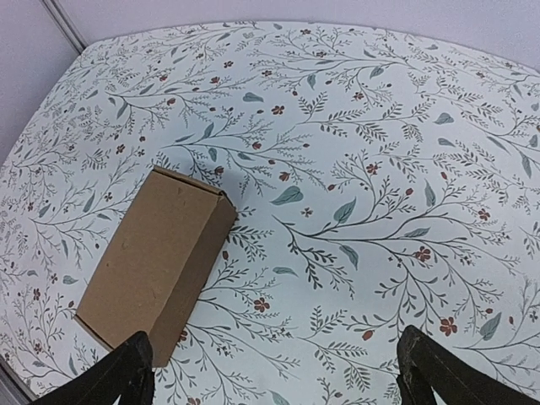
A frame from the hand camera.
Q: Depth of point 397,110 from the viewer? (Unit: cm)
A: 33.0cm
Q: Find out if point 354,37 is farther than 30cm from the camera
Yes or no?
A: Yes
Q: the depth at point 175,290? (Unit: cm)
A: 23.0cm
